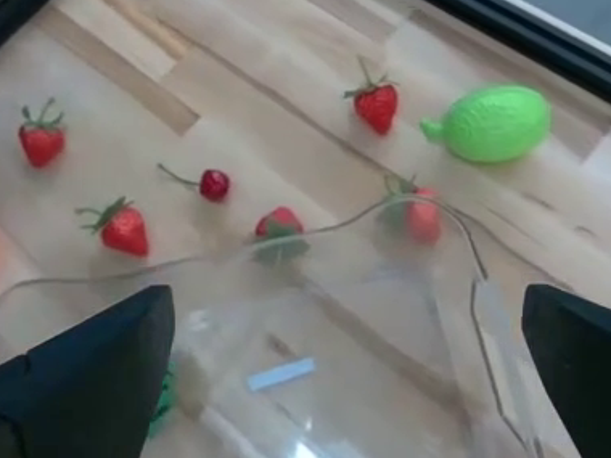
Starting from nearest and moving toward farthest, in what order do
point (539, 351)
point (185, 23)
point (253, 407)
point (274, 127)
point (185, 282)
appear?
point (539, 351) < point (253, 407) < point (185, 282) < point (274, 127) < point (185, 23)

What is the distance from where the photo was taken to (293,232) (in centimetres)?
37.0

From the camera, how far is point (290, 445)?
12.96 inches

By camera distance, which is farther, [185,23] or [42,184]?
[185,23]

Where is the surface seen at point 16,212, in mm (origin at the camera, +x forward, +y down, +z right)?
(411, -13, -225)

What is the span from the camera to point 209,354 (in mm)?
355

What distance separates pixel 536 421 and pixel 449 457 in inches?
2.21

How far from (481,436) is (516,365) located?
0.158 ft

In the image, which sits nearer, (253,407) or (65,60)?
(253,407)

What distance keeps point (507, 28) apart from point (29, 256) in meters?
0.395

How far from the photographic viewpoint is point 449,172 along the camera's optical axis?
14.43 inches

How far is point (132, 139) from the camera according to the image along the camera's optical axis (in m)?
0.416

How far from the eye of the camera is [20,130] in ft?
1.346

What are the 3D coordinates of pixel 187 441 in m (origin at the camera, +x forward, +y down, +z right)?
(0.340, 0.136, -0.076)

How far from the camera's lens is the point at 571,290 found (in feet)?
1.085

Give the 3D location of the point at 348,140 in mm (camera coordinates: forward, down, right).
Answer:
(386, -65, 31)

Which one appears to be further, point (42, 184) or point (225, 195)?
point (42, 184)

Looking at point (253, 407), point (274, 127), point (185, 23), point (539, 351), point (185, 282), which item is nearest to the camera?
point (539, 351)

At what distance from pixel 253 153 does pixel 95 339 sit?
0.325 metres

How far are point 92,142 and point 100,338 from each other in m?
0.378

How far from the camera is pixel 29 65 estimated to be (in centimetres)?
45.6

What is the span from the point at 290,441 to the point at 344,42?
0.969ft

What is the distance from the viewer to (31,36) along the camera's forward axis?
0.466 metres
